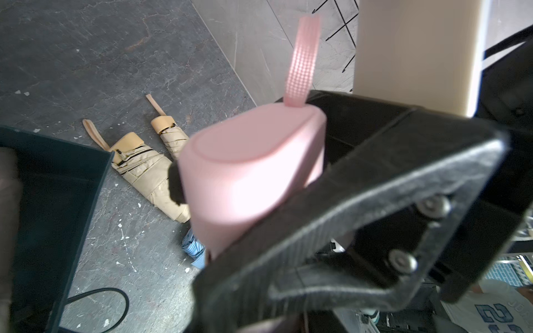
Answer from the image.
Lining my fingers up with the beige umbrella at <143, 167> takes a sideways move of 194 mm to the left.
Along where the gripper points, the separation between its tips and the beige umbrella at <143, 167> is 197 mm.
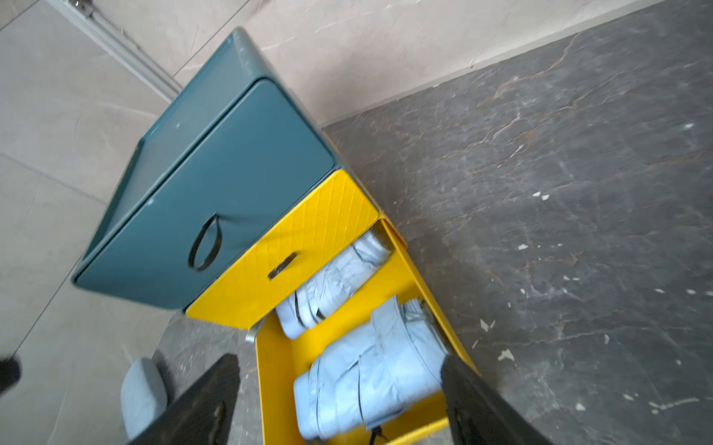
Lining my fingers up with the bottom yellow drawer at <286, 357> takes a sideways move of 69 mm to the left.
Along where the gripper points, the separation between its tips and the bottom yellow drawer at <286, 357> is 133 mm.
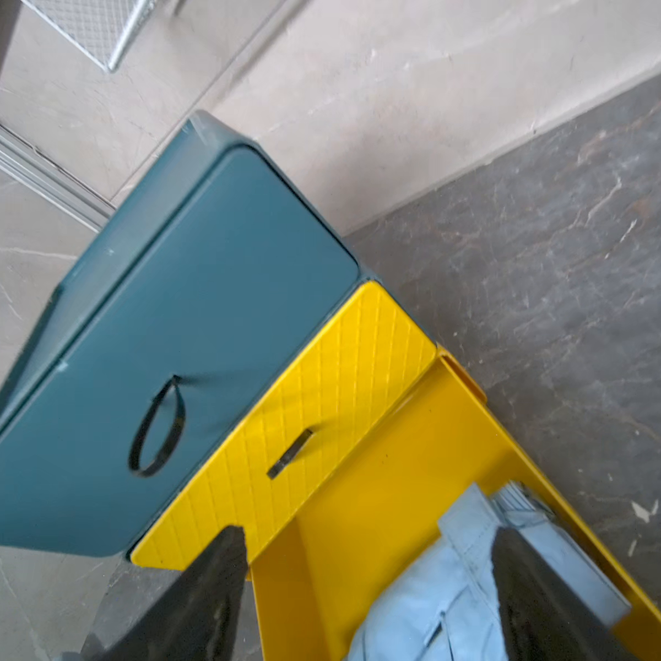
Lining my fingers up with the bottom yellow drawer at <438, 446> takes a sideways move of 46 mm to the right.
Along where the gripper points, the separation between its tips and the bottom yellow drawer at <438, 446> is 148 mm.
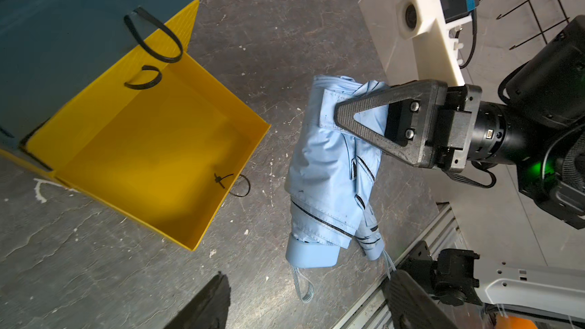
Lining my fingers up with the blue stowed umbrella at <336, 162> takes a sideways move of 22 mm to the right.
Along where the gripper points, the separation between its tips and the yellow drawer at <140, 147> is 204 mm.
